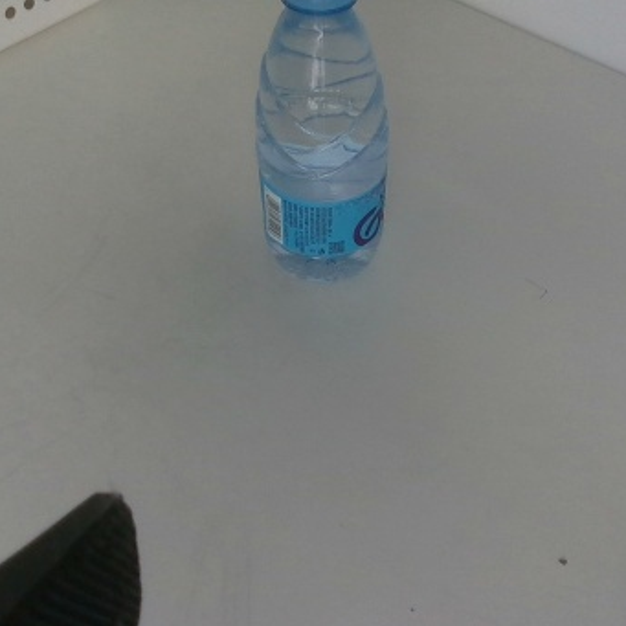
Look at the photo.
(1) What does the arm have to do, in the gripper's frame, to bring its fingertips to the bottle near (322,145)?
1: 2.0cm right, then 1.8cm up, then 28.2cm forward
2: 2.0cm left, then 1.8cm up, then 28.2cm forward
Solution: 2
